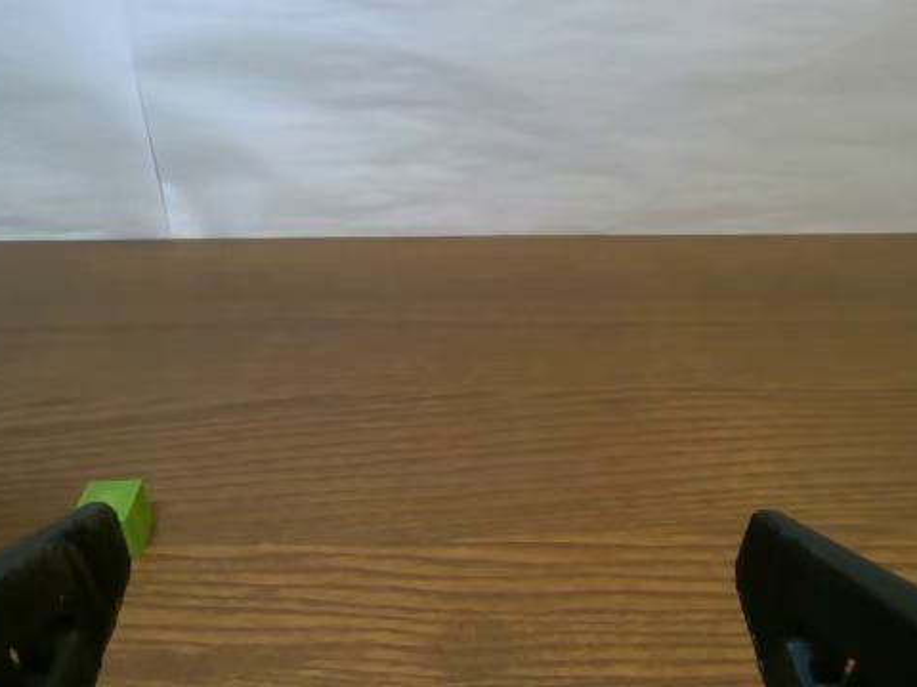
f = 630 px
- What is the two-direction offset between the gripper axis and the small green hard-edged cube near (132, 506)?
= left 5.7 in, down 5.3 in
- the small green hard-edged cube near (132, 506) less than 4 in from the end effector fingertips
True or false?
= false
